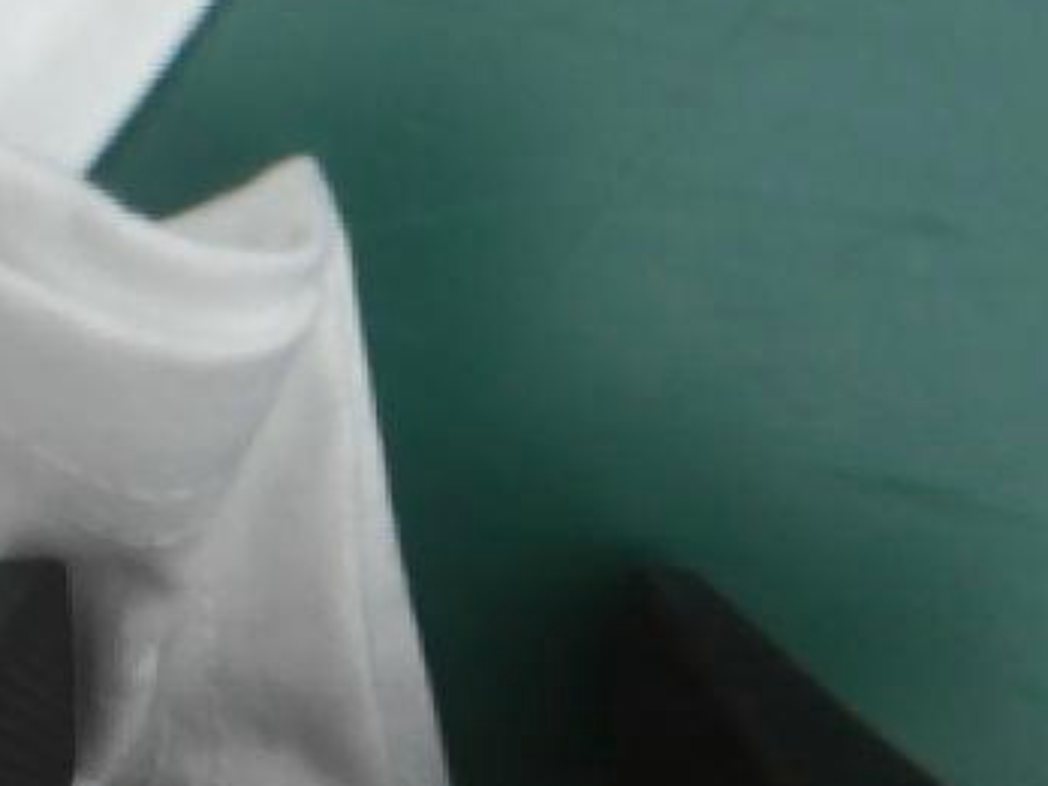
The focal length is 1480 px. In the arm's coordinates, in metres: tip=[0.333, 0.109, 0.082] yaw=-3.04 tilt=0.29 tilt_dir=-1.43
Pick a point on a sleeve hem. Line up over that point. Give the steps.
Sleeve hem: at (269, 498)
Spot straight below the gripper: (341, 670)
Gap right in the image ≈ -0.007 m
Gap up in the image ≈ 0.014 m
Image right, in the arm's axes = (cos(yaw), sin(yaw)) = (cos(-3.04), sin(-3.04)) = (-0.995, -0.101)
Image up, in the arm's axes = (-sin(yaw), cos(yaw)) = (0.101, -0.995)
Move = gap right × image right + gap up × image up = -0.007 × (-0.995, -0.101) + 0.014 × (0.101, -0.995) = (0.008, -0.013) m
Target = tip + move = (0.333, 0.109) + (0.008, -0.013) = (0.341, 0.096) m
Distance to move = √(0.008² + (-0.013)²) = 0.015 m
Lined up already (within 0.02 m)? 0.015 < 0.02, so yes
